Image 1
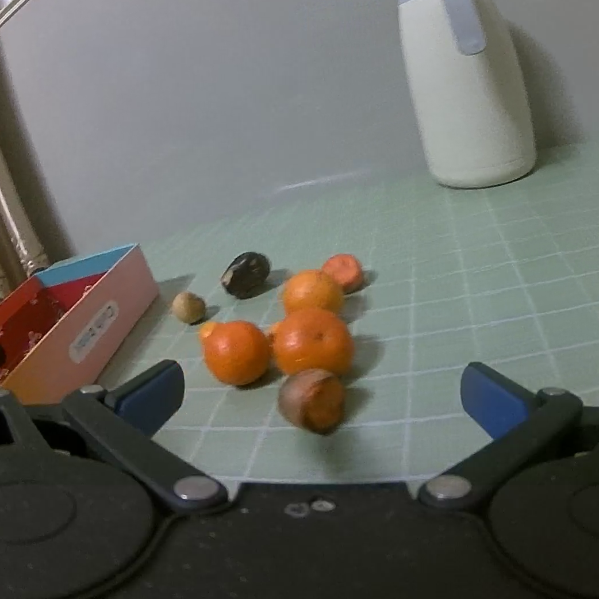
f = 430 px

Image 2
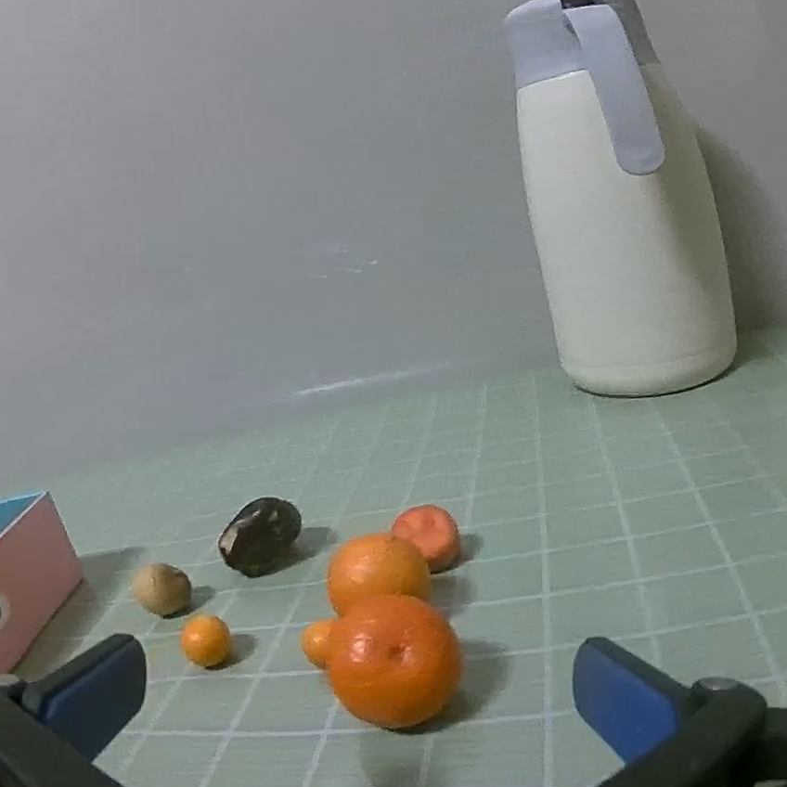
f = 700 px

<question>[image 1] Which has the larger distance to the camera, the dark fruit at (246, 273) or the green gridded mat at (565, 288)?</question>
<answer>The dark fruit.</answer>
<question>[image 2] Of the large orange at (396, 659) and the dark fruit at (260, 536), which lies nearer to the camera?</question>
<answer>The large orange.</answer>
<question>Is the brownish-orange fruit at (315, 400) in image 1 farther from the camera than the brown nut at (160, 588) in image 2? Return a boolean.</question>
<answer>False</answer>
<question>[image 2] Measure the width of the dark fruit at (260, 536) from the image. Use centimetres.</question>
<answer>3.2 centimetres.</answer>
